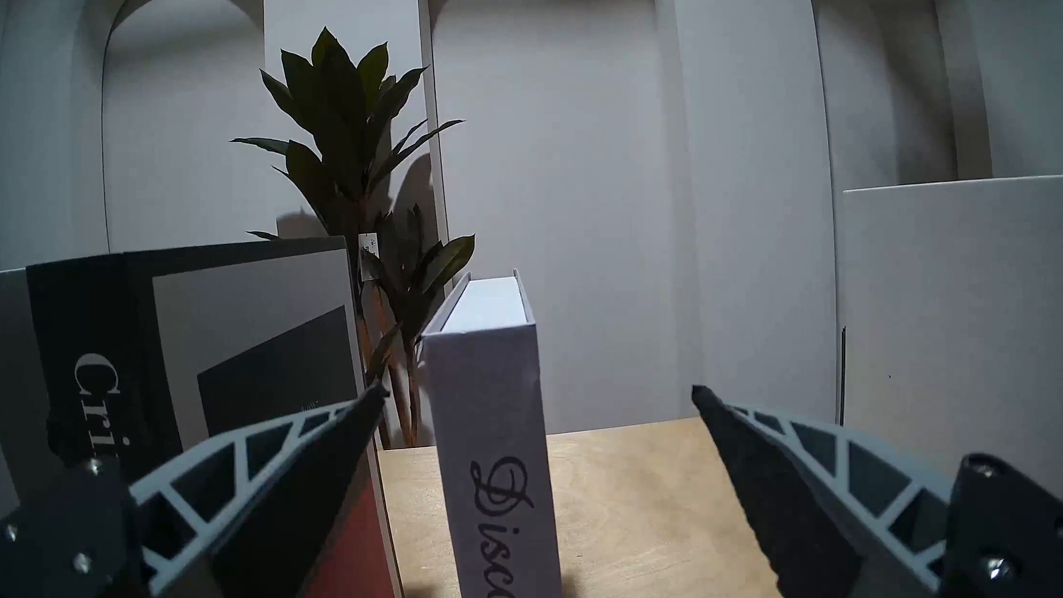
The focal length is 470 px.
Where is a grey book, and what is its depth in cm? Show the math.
Location: (480, 344)
Endpoints: (448, 522), (554, 511)
Span in pixels = √((554 - 448)² + (522 - 511)²) = 107 px
Physical span ≈ 3.0 cm
Distance from the camera = focal length × physical span / span in pixels = 470 × 3.0 / 107 = 13.2 cm
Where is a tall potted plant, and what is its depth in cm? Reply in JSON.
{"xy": [347, 104], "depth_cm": 108.8}
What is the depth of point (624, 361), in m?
1.682
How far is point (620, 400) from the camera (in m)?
1.692
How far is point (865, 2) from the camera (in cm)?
164.3
